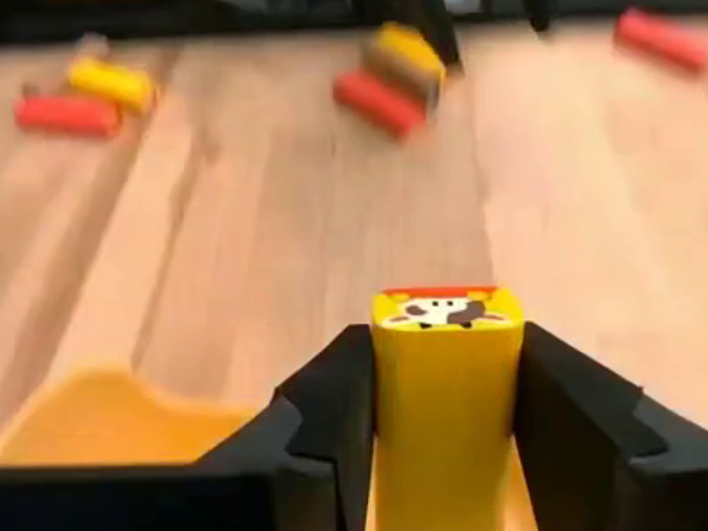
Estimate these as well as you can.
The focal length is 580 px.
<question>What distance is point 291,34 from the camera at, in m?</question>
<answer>Maybe 0.493 m.</answer>
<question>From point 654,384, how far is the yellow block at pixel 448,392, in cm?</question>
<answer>Somewhere around 22.0 cm.</answer>
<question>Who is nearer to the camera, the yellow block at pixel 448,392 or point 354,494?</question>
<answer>Closer: point 354,494</answer>
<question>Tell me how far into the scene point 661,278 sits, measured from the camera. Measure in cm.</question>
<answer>30.2 cm, roughly.</answer>
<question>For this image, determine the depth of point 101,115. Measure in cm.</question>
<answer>Its depth is about 41.7 cm.</answer>
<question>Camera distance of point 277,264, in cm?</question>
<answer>Its depth is about 33.1 cm.</answer>
